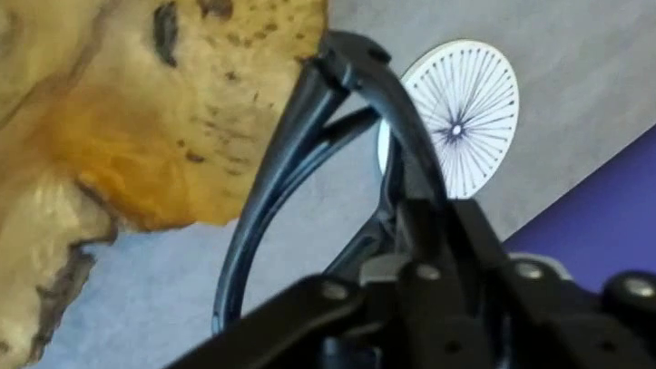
Tell me how far it is between the point at [612, 7] and the point at [444, 131]. Report lengths in millimeters. A rough figure will do. My estimate is 157 millimetres.
Which one is farther, camera-wise: the point at [188, 96] or the point at [444, 131]? The point at [444, 131], I'd say.
How far are the point at [86, 320] and the point at [188, 96] from each other? Report lengths in millimeters. A rough figure will do. Looks like 124 millimetres.
In three-dimensional space, how far apart are the point at [467, 69] and the point at [317, 117]? Report lengths in millimeters. A rough figure will do. Around 227 millimetres, point to point.
Which of these two is further from the camera: the point at [467, 69], the point at [317, 117]? The point at [467, 69], it's more distant.
More than 66 millimetres between the camera and the point at [530, 311]? yes
Quick one: how much further out is the point at [612, 7] than the point at [86, 320]? Report lengths in millimeters. A rough figure will do. Roughly 126 millimetres farther from the camera.
